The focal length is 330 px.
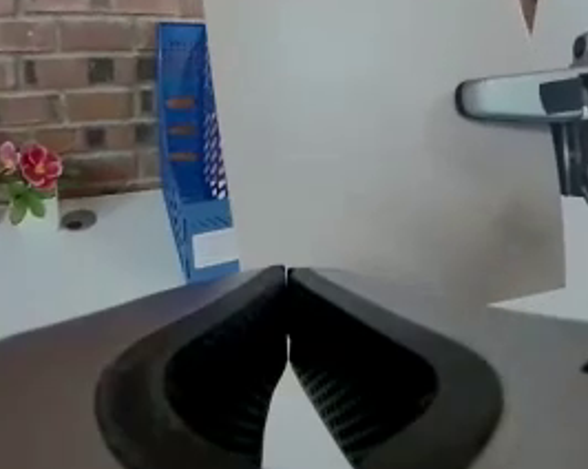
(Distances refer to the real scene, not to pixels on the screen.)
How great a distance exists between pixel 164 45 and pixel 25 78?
0.759 ft

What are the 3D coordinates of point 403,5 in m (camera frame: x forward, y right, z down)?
(0.177, 0.076, -0.144)

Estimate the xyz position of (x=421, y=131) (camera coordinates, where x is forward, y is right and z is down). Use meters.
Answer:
(0.204, 0.084, -0.063)

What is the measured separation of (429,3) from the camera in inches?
6.82

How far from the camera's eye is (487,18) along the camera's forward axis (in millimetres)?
170

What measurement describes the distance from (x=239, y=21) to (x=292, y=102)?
76mm

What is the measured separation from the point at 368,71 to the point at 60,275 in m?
0.458

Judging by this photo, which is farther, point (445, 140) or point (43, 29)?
point (43, 29)

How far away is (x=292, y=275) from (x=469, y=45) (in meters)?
0.185

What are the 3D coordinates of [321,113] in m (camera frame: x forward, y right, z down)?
(0.215, 0.019, -0.080)

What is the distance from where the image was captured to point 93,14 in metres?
0.372

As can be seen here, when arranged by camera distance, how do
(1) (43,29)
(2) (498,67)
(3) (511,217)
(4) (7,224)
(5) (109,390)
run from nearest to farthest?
(5) (109,390)
(2) (498,67)
(3) (511,217)
(1) (43,29)
(4) (7,224)

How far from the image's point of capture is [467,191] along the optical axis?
0.692 feet

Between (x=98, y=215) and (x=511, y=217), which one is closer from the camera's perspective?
(x=511, y=217)

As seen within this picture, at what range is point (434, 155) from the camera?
0.208 m

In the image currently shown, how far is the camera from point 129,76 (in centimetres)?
46.0

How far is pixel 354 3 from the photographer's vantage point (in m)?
0.183

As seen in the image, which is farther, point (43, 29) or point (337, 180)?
point (43, 29)

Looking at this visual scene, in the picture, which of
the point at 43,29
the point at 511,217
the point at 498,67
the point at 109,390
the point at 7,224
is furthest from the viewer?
the point at 7,224

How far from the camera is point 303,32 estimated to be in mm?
197

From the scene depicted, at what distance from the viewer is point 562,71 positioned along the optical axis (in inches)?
6.11

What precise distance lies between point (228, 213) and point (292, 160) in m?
0.189

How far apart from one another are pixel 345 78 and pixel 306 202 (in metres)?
0.091
